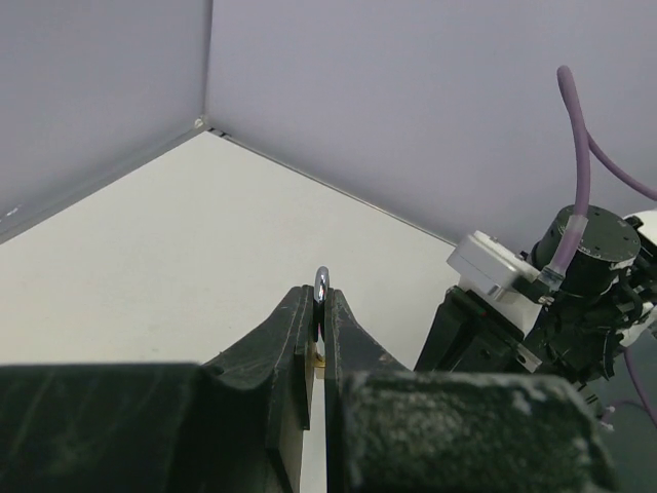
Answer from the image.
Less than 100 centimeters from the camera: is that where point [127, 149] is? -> yes
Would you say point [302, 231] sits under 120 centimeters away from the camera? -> yes
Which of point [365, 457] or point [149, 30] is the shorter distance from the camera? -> point [365, 457]
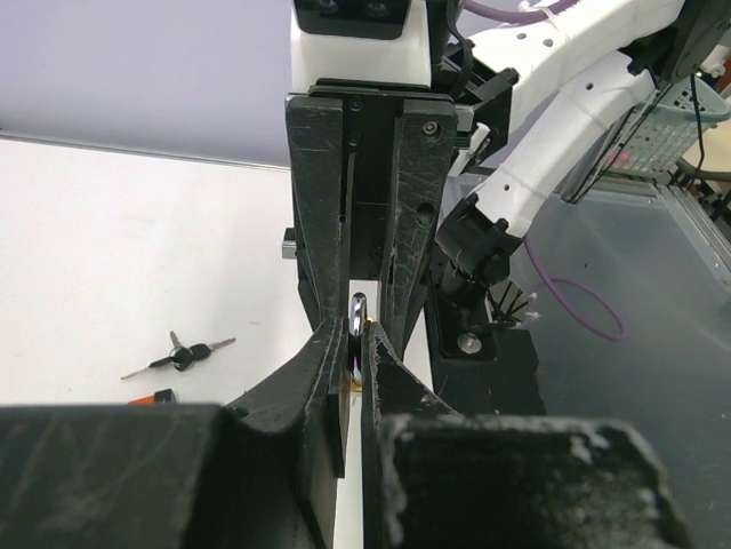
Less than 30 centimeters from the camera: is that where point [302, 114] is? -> yes
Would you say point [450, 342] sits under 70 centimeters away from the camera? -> yes
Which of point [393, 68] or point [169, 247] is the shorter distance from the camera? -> point [393, 68]
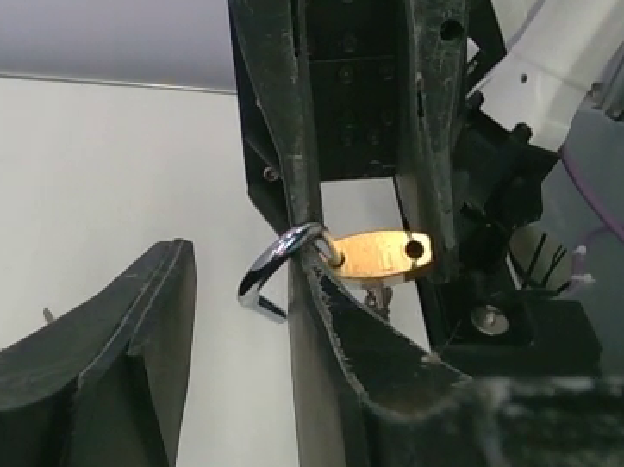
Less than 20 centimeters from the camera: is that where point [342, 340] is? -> yes
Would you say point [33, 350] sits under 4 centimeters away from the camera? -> no
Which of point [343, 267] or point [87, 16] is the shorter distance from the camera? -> point [343, 267]
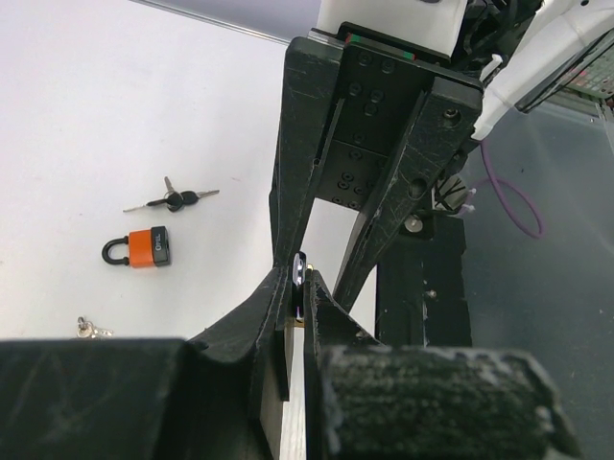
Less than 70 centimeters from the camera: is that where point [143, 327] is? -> yes
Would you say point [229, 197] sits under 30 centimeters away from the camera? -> no
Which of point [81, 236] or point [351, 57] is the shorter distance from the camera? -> point [351, 57]
